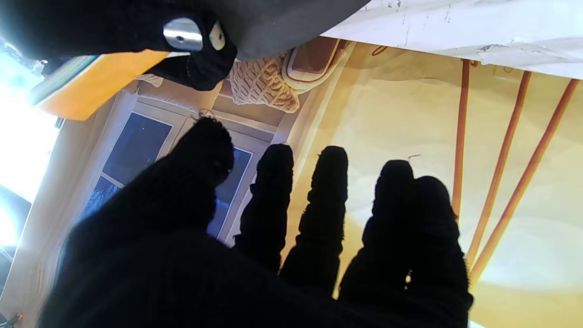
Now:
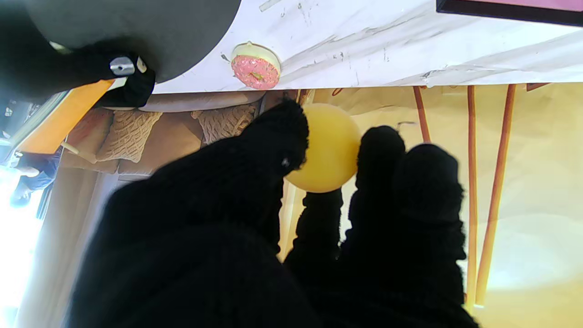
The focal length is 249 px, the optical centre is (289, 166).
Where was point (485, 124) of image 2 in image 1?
[530, 118]
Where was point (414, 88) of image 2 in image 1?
[464, 64]
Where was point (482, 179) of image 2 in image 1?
[508, 174]
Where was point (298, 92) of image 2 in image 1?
[336, 43]
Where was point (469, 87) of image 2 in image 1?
[525, 74]
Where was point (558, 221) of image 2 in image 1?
[574, 233]
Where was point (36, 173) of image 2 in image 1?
hidden
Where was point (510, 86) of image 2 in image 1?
[572, 81]
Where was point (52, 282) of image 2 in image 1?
[65, 186]
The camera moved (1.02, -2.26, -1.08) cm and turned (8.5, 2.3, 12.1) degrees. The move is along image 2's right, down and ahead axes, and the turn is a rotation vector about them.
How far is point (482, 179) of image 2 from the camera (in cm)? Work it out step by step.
Match in image 1: (508, 174)
Lens distortion: small
With the camera's turn undone = (508, 174) rotated by (-8.5, -2.3, -12.1) degrees = (492, 166)
Shift in y = 166 - 179 = -13 px
Pixels from centre = 166 - 166 = 0 px
Depth = (focal length × move down - pixels from centre × move ahead) / shift = (249 × (-2.26) - 0 × (-1.08)) / (-13) = (-562.74 - 0) / (-13) = -562.74 / (-13) = 43.3 cm
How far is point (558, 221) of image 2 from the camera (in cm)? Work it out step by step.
Match in image 1: (574, 233)
Lens distortion: too large to triangulate
Depth ≈ 37.5 cm
